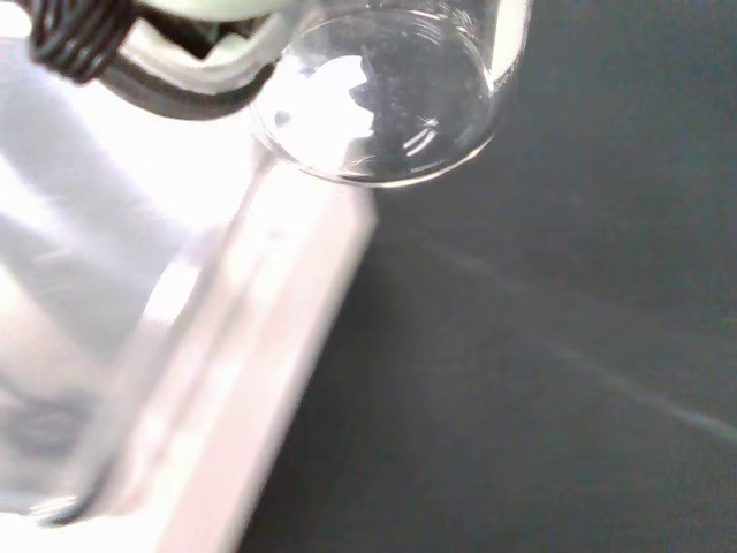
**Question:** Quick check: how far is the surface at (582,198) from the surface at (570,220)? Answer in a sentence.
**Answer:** The segment joining the surface at (582,198) and the surface at (570,220) has a length of 1.2 centimeters.

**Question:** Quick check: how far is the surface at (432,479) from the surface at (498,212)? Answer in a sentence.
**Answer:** The segment joining the surface at (432,479) and the surface at (498,212) has a length of 10.9 centimeters.

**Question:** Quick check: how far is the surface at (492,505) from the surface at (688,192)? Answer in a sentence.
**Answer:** The segment joining the surface at (492,505) and the surface at (688,192) has a length of 14.4 centimeters.

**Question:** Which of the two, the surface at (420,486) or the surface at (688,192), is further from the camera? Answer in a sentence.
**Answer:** Between the surface at (688,192) and the surface at (420,486), the one that lies farther from the camera is the surface at (688,192).

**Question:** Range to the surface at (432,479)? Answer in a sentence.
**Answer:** Judging by eye, the surface at (432,479) is 21.3 centimeters from the camera.

